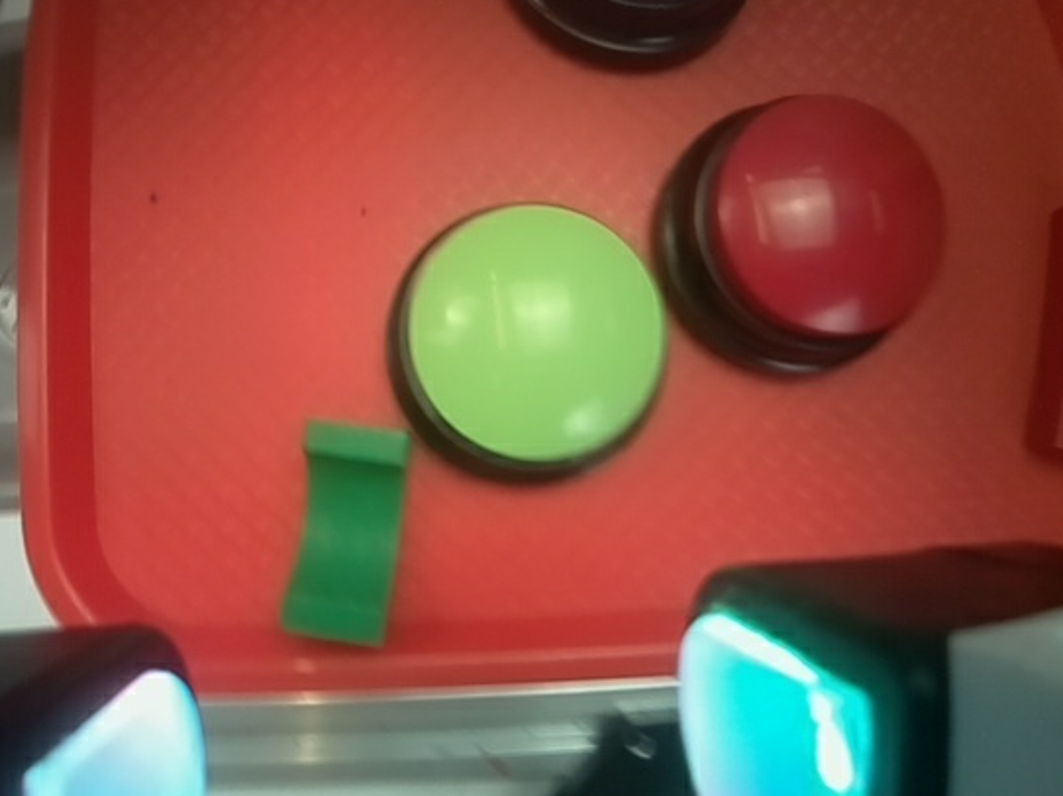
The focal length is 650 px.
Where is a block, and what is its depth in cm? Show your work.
Location: (346, 532)
Edge pixels: (332, 640), (361, 426)
Apparent span = √((361 − 332)² + (640 − 426)²) = 216 px
Physical span ≈ 6.4 cm
Distance from the camera = focal length × physical span / apparent span = 650 × 6.4 / 216 = 19.3 cm
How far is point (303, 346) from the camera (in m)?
0.227
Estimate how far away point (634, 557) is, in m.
0.221
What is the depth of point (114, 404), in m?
0.226
